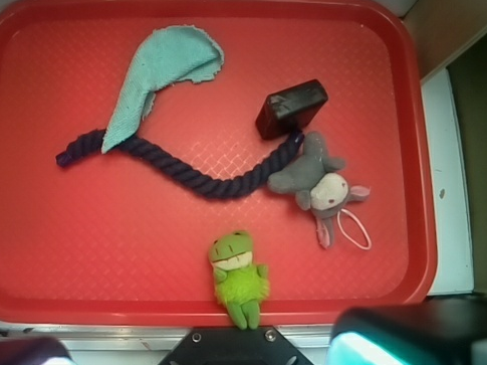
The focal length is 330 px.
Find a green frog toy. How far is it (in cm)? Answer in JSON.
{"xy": [237, 276], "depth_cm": 25.5}
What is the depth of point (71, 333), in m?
0.280
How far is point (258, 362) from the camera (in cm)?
25.5
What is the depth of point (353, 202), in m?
0.295
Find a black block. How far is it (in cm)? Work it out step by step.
Position in the image: (290, 110)
Edge pixels: (256, 122), (327, 96)
Size in pixels = √((327 - 256)² + (122 - 96)²) = 76 px
True size ≈ 6.0 cm
Depth = focal length × true size / size in pixels = 330 × 6.0 / 76 = 26.1 cm
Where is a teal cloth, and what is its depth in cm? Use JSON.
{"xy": [156, 78], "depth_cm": 28.8}
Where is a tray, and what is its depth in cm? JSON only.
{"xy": [5, 250], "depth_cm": 28.7}
